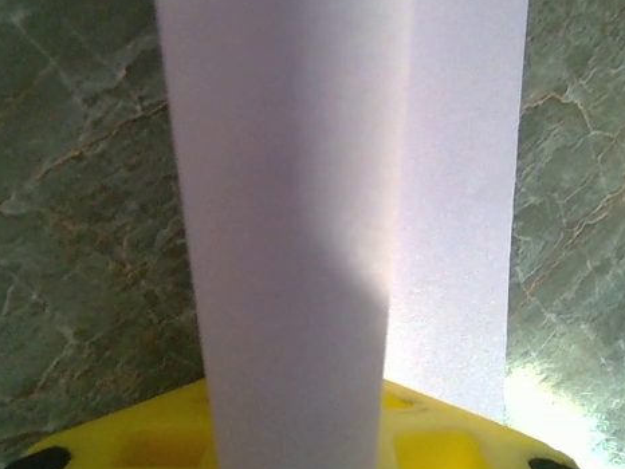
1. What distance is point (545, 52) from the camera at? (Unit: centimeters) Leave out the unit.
10.0
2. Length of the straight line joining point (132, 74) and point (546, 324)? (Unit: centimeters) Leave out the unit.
11.1
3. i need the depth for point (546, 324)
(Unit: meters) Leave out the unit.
0.131
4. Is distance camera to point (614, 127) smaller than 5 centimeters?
no
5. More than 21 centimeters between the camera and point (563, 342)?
no
